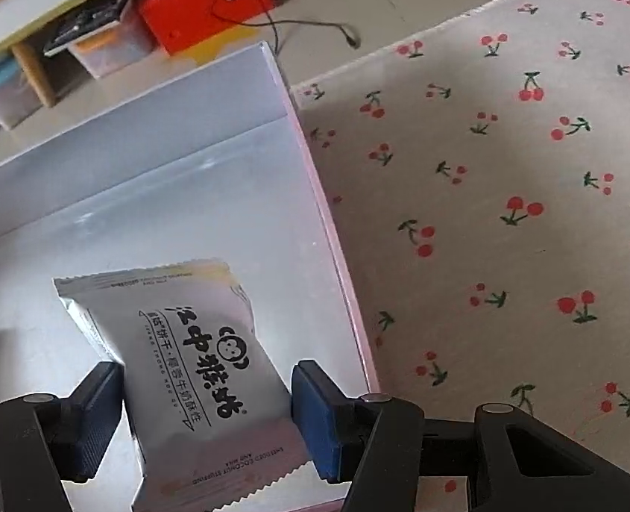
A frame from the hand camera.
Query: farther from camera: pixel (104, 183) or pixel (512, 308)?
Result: pixel (104, 183)
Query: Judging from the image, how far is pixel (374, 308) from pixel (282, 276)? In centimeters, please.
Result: 4.0
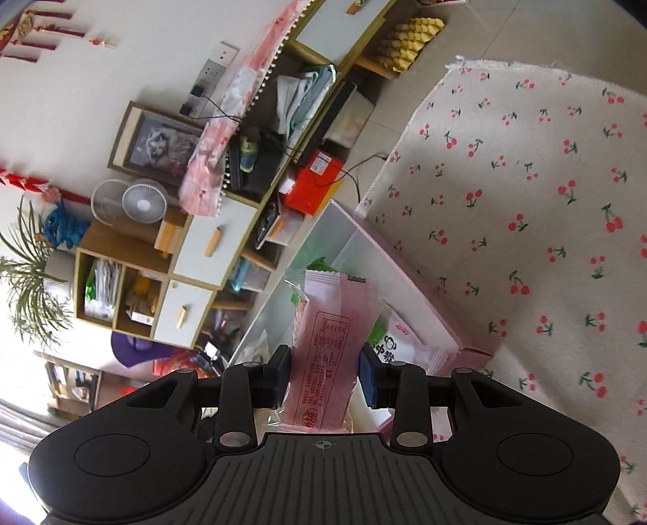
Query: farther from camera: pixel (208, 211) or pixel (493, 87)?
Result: pixel (208, 211)
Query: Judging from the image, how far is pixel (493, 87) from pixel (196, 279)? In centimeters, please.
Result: 109.8
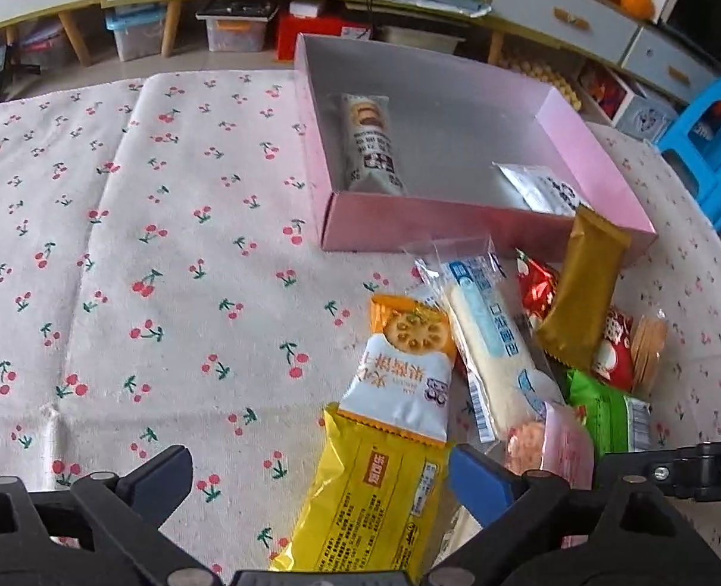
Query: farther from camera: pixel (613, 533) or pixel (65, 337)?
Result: pixel (65, 337)
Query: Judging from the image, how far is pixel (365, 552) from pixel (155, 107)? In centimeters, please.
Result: 32.6
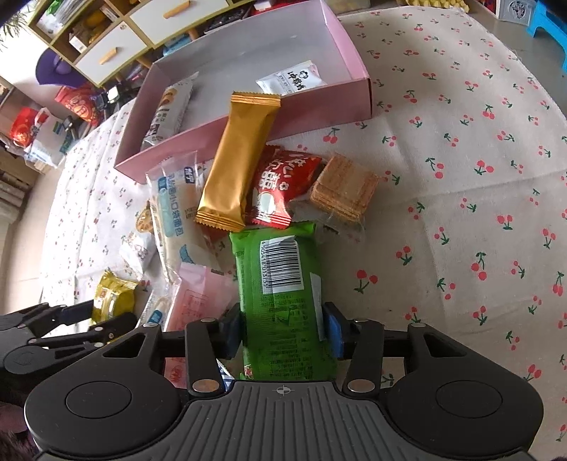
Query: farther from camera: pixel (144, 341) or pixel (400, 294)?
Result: pixel (400, 294)
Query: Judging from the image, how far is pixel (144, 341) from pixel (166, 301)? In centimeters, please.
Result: 12.2
